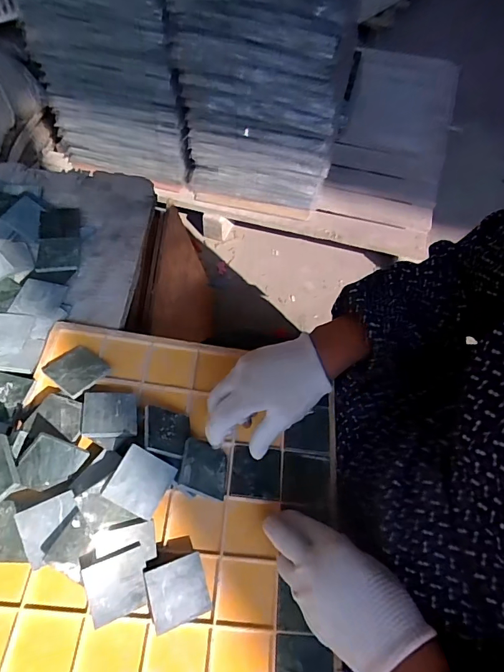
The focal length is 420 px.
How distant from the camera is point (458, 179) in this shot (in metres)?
1.641

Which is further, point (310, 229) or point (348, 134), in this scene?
point (348, 134)

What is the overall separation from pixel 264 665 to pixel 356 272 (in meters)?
1.012

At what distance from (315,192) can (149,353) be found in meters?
0.790

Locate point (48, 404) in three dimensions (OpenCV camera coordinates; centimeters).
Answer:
(-19.7, 6.6, 40.7)

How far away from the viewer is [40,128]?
1.257 metres

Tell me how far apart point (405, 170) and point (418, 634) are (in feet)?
4.466

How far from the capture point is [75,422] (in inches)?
15.72

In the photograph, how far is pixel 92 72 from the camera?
1.009 m

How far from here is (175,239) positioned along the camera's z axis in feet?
2.670

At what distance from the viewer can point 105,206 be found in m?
0.585

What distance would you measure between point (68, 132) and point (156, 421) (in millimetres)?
1048

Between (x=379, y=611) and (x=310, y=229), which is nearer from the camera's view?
(x=379, y=611)

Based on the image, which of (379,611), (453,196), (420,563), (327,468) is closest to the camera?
(379,611)

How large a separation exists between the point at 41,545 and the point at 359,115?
1584 millimetres

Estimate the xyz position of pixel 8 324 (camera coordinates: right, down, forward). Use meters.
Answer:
(-0.265, -0.013, 0.457)

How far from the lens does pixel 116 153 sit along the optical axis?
1.176 m

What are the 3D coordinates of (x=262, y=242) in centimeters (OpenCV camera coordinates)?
(3.1, -27.8, 125.3)

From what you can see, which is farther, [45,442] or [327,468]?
[327,468]

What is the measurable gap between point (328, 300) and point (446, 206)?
85.7cm

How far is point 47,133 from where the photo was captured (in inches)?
50.68

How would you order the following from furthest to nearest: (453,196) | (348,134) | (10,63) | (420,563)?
(453,196), (348,134), (10,63), (420,563)

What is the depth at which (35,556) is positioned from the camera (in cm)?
35.0
